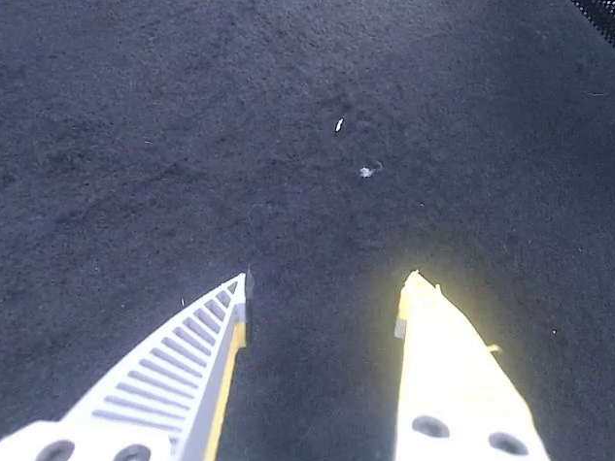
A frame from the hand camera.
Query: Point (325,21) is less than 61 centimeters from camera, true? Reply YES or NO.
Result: YES
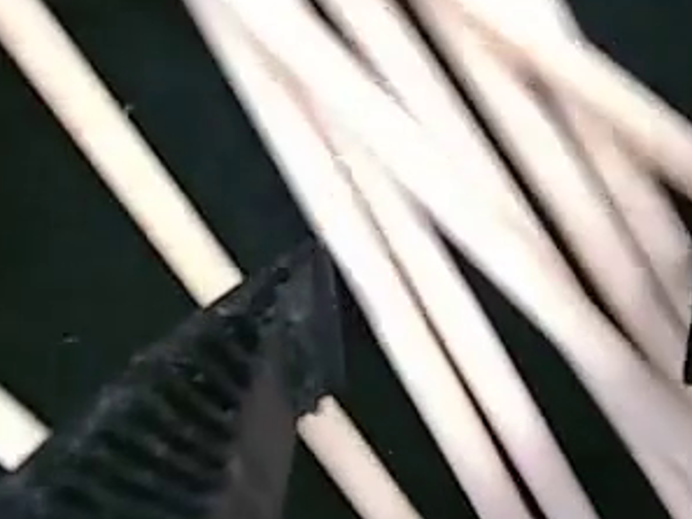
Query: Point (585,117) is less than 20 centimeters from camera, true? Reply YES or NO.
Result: YES
